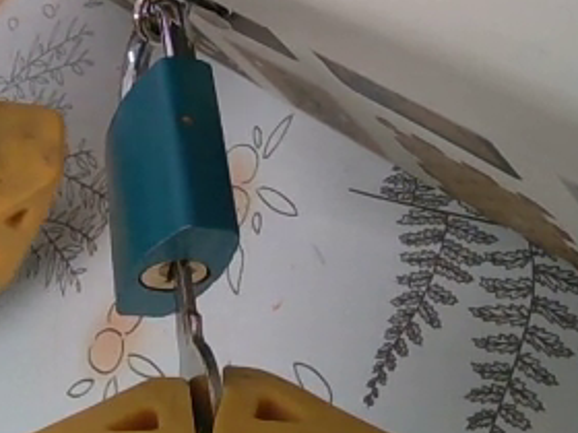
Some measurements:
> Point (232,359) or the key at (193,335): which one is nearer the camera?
the key at (193,335)
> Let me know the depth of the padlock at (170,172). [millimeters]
92 mm
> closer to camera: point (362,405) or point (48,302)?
point (362,405)
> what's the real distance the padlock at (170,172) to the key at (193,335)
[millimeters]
19 mm
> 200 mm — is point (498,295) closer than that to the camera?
yes
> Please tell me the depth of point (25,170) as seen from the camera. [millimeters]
148 mm
